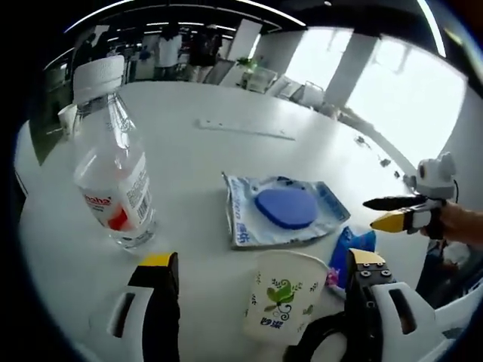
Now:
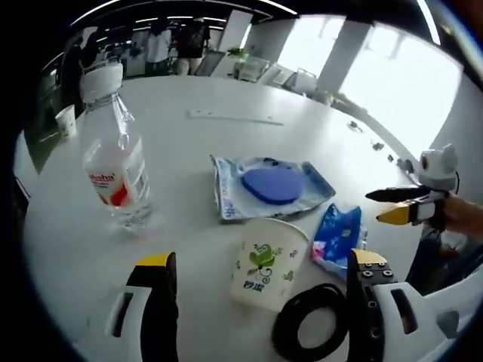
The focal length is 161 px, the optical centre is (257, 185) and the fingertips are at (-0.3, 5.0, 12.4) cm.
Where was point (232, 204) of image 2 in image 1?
[246, 228]
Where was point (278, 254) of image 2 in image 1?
[298, 289]
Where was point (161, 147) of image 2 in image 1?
[167, 158]
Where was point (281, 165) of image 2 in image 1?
[296, 185]
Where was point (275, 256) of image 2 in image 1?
[295, 291]
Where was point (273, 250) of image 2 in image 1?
[293, 286]
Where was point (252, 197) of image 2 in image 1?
[267, 220]
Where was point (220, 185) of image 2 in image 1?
[233, 206]
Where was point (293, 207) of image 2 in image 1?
[308, 232]
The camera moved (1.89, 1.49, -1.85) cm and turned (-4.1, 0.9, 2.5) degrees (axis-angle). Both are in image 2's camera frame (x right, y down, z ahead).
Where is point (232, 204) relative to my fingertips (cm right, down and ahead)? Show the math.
In image 1: (246, 228)
Lens distortion: small
Without the rotation = (246, 228) rotated by (4.1, -0.9, -2.5) degrees = (245, 216)
Shift in x = 245 - 232 = 13 px
Pixels from centre = 245 - 257 = -12 px
Depth = (focal length * move right - pixels from centre * move ahead) / shift = (161 * 1.89 - (-12) * (-1.85)) / 13 = (304.29 - 22.2) / 13 = 282.09 / 13 = 21.7 cm
Right of the camera = (x - centre x) * depth / focal length = (232 - 257) * 21.7 / 161 = -3.4 cm
Down from the camera = (y - centre y) * depth / focal length = (204 - 185) * 21.7 / 161 = 2.6 cm
Offset = (right, down, depth) - fingertips = (-3.4, 2.6, 21.7) - (-0.3, 5.0, 12.4) = (-3.1, -2.4, 9.3) cm
Between the fingers? no
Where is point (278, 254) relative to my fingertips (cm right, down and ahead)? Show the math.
In image 1: (298, 289)
Lens distortion: too large to triangulate
Depth ~ 13.0 cm
Right of the camera ~ 1.8 cm
Down from the camera ~ 6.0 cm
Offset = (right, down, depth) - fingertips = (1.8, 6.0, 13.0) - (-0.3, 5.0, 12.4) = (2.1, 1.0, 0.6) cm
Between the fingers? maybe
